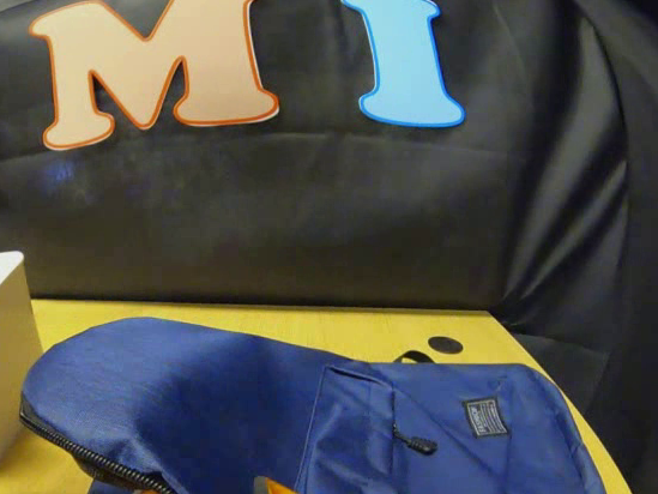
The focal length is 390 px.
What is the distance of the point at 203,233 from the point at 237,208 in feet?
0.243

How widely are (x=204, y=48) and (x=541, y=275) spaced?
2.358ft

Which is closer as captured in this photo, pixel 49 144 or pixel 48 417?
pixel 48 417

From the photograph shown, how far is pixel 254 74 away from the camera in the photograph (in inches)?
20.71

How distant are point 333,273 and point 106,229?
1.292 ft

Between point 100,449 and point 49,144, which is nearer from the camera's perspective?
point 100,449

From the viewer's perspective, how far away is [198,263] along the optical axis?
60.9cm

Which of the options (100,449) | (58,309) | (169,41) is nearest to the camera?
(100,449)

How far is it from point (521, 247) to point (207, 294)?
0.579m

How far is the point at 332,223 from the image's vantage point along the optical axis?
2.004ft

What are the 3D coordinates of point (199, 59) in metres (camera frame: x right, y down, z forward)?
(-0.166, -0.336, 0.504)

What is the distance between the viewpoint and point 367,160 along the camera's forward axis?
0.586 m

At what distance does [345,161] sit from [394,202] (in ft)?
0.342

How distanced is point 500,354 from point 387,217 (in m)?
0.292

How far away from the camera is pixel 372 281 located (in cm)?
64.6

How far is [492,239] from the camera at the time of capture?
645 millimetres

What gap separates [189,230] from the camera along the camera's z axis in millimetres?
590

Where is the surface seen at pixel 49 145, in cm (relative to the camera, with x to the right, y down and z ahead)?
(-43.8, -22.4, 50.3)

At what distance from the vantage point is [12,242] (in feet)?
1.797

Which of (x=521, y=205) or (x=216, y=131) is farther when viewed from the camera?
(x=521, y=205)

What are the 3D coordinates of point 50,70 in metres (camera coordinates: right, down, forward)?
(-0.409, -0.371, 0.455)

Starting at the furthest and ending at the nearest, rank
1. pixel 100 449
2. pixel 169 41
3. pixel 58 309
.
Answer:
pixel 58 309 → pixel 169 41 → pixel 100 449

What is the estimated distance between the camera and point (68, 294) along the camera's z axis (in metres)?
0.599
